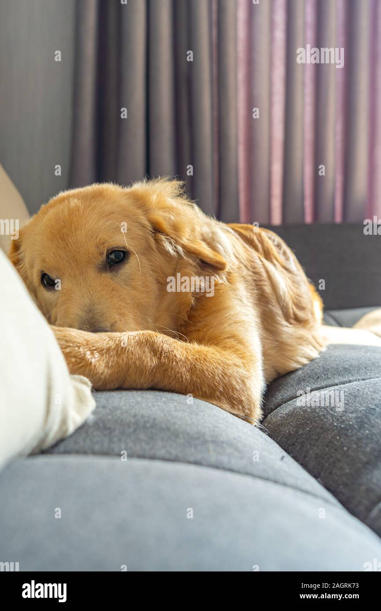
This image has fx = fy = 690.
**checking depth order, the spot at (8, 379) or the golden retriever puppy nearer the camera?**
The spot at (8, 379)

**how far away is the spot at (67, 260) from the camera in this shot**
30.7 inches

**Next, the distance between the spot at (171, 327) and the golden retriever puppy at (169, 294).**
1.6 inches

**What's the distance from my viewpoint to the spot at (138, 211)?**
33.9 inches

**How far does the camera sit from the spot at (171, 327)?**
32.5 inches

